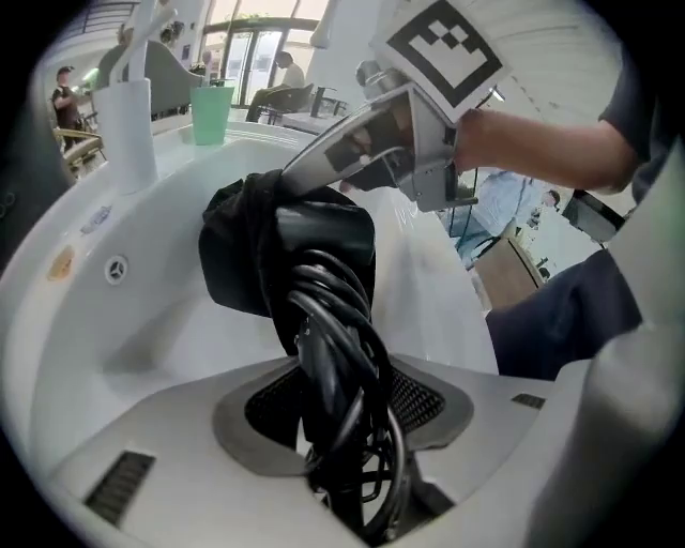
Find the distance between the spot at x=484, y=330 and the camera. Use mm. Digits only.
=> 114
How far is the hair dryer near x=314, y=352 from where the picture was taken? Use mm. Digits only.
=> 92
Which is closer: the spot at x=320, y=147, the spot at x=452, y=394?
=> spot at x=452, y=394
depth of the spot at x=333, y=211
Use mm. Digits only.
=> 111
